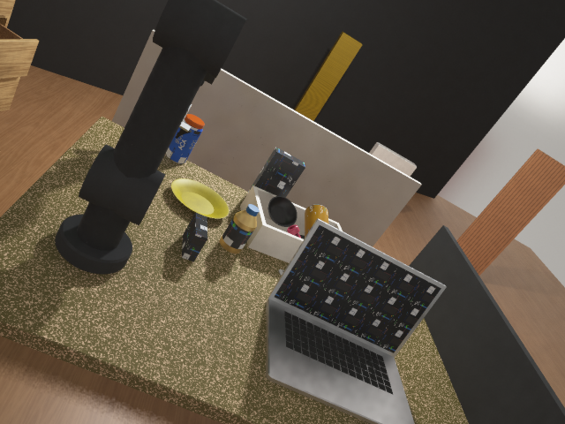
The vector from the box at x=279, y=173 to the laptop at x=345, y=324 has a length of 49.8 centimetres.
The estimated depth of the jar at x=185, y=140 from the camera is 139.6 centimetres.
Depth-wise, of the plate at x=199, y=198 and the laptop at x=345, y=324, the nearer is the laptop.
